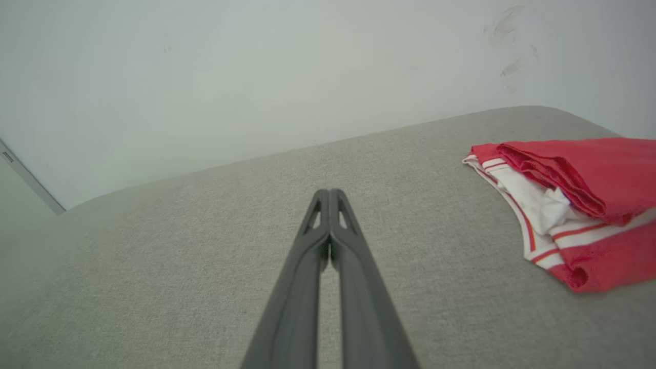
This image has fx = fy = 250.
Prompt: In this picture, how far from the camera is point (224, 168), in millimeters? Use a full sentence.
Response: Point (224, 168) has a depth from the camera of 506 millimeters.

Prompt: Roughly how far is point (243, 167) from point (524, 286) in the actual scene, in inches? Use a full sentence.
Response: Going straight from point (243, 167) to point (524, 286) covers 17.4 inches.

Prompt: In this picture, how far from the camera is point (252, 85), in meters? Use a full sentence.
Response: Point (252, 85) has a depth from the camera of 0.604 meters.

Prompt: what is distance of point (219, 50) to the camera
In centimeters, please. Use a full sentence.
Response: The distance between the lens and point (219, 50) is 56.9 centimeters.

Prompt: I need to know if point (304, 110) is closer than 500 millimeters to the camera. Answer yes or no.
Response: no

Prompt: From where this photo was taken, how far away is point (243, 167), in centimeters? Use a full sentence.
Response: The depth of point (243, 167) is 48.1 centimeters.

